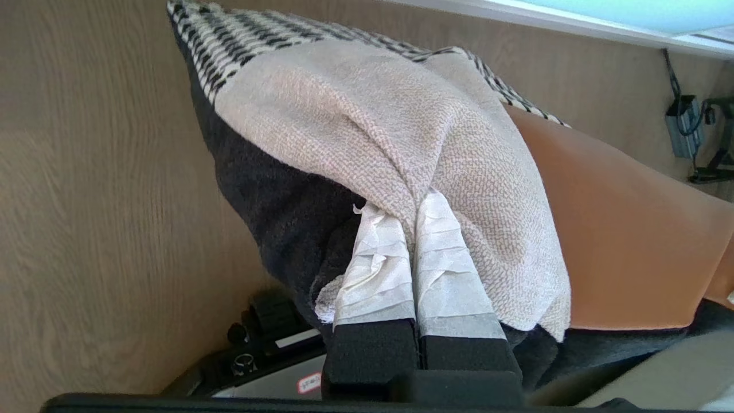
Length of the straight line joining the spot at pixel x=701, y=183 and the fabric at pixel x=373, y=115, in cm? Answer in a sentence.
distance from the spot at pixel x=701, y=183 to the fabric at pixel x=373, y=115 is roughly 180 centimetres
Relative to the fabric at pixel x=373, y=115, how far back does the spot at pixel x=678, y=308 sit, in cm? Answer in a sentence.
Behind the fabric at pixel x=373, y=115, at a greater camera distance, sits the spot at pixel x=678, y=308, by 8 centimetres.
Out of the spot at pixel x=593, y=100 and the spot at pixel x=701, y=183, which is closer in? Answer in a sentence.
Of the spot at pixel x=593, y=100 and the spot at pixel x=701, y=183, the camera is closer to the spot at pixel x=593, y=100.
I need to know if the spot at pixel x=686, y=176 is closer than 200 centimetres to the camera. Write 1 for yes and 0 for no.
1
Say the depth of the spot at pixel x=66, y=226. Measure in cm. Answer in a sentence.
Looking through the camera, the spot at pixel x=66, y=226 is about 50 centimetres away.
